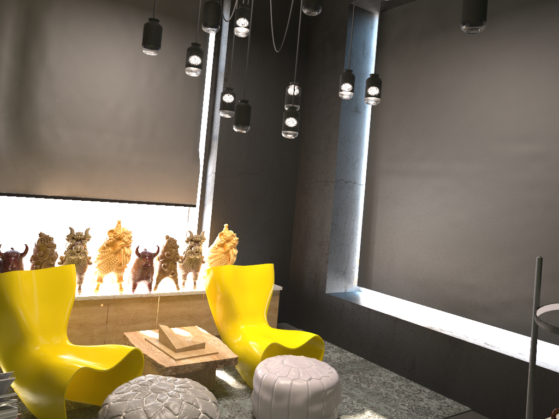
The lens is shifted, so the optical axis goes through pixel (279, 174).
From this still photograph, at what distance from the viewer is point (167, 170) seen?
513cm

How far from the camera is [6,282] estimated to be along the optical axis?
3.05m

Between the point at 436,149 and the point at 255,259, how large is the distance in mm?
2325

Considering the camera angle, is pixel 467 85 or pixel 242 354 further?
pixel 467 85

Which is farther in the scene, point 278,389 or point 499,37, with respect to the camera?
point 499,37

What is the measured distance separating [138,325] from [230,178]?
179 centimetres

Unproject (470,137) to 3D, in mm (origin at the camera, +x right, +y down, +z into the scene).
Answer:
(1751, -338, 4432)

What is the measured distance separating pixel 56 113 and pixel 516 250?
4.23 meters

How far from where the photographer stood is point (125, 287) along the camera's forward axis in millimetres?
4519

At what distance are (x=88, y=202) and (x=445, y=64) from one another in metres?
3.84

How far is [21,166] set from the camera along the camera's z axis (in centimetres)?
436

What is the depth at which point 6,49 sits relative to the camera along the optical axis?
14.0ft

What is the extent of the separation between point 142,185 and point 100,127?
0.71m

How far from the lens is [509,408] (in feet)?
11.4

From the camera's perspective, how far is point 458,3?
4.68 m

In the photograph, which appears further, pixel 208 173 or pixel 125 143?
pixel 208 173

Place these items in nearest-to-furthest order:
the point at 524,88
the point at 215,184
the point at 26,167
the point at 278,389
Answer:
the point at 278,389
the point at 524,88
the point at 26,167
the point at 215,184

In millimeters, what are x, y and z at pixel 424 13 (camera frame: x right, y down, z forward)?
(1507, -1665, 5003)

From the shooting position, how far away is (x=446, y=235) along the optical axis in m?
4.54

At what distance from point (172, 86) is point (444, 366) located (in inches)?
147

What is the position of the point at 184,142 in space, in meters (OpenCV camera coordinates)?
(-1.03, -0.35, 5.24)

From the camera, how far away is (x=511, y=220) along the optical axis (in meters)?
4.04

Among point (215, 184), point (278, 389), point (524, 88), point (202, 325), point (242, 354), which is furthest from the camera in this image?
point (215, 184)
